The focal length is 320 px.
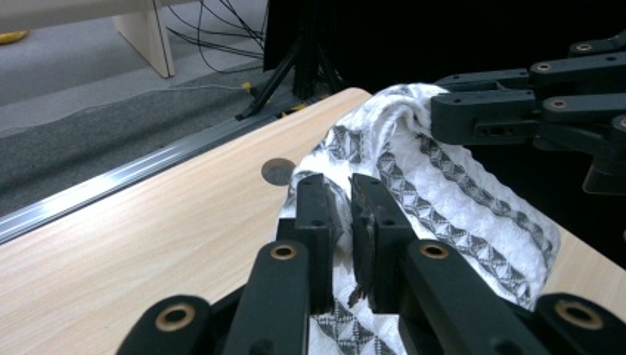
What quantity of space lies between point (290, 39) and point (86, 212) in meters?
1.212

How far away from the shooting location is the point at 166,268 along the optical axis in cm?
32.3

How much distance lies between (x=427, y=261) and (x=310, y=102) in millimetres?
1522

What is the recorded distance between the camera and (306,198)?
9.1 cm

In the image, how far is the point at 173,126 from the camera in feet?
4.403

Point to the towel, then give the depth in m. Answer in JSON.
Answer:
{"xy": [456, 200], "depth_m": 0.172}

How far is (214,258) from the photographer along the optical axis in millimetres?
337

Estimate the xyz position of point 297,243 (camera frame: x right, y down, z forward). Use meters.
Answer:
(-0.004, 0.015, 0.072)

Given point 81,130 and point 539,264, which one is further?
point 81,130

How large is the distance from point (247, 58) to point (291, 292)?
6.109 ft

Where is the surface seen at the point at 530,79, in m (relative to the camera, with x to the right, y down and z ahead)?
(0.103, -0.047, 0.150)

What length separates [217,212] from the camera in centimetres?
37.4

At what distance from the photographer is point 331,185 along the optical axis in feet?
0.348

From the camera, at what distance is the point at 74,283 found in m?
0.301

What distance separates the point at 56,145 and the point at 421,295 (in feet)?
4.891

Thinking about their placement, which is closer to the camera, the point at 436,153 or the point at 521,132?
the point at 521,132

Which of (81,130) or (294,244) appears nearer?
(294,244)

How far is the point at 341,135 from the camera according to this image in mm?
124
